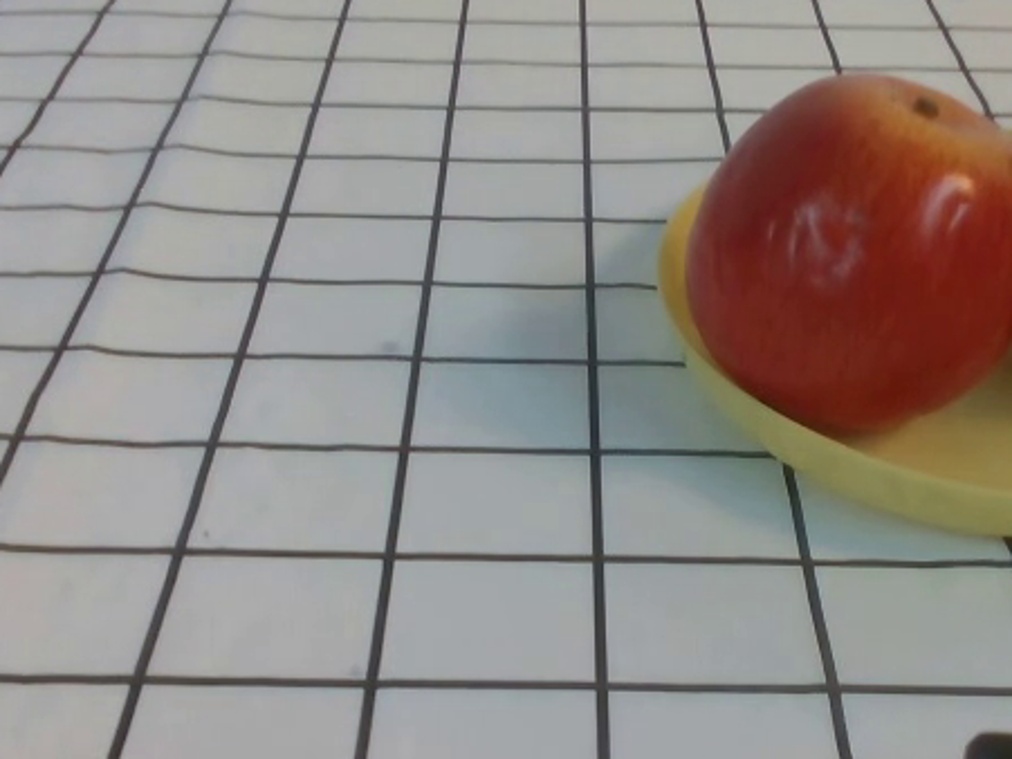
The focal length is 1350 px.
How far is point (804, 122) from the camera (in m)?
0.306
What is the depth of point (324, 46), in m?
0.532
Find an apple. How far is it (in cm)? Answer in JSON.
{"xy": [865, 239], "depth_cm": 29.4}
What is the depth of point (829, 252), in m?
0.297
